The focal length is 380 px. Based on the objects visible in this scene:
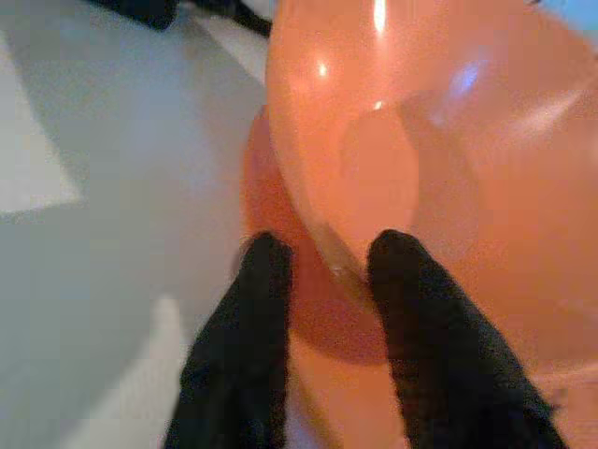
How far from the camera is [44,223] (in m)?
0.111

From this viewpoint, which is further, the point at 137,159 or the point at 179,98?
the point at 179,98

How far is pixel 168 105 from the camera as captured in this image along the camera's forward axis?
0.569 feet

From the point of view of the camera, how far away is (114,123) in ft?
0.488

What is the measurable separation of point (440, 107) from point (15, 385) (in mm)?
204

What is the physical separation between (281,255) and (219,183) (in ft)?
0.257

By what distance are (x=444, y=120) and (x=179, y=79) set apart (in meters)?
0.139

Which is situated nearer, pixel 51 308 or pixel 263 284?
pixel 263 284

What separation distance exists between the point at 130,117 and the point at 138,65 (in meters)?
0.040

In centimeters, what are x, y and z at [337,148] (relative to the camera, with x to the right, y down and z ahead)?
(1.6, -3.5, 16.8)

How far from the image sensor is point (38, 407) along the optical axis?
3.42 inches

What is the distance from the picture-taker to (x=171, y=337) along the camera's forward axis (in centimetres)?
11.2

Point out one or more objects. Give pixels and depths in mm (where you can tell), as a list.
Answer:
- plate [319,328]
- bowl [448,139]: 200 mm

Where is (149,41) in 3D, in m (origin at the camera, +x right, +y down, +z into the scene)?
(-0.079, -0.098, 0.195)

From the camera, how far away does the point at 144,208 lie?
0.436 feet

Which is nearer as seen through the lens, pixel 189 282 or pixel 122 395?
pixel 122 395

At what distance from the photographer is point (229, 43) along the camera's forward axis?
9.58 inches

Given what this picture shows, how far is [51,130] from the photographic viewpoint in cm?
13.1
